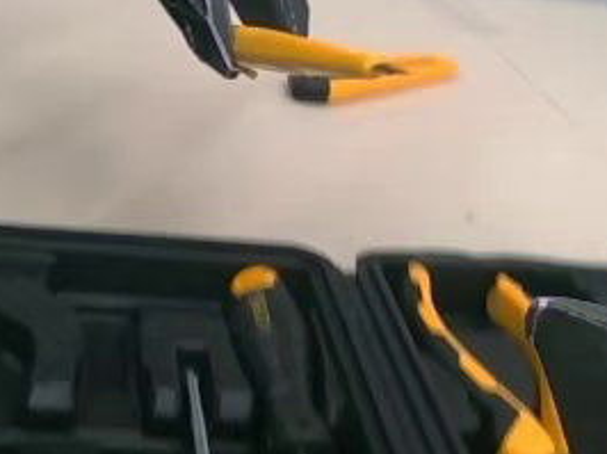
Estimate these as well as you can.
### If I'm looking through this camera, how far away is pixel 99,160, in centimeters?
about 41.5 centimeters

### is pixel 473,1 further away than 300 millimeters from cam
yes

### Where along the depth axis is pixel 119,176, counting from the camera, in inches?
about 16.0 inches

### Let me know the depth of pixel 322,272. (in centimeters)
about 31.5 centimeters

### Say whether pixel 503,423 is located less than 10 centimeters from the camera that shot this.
no

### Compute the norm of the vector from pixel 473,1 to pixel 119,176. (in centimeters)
about 48.0 centimeters

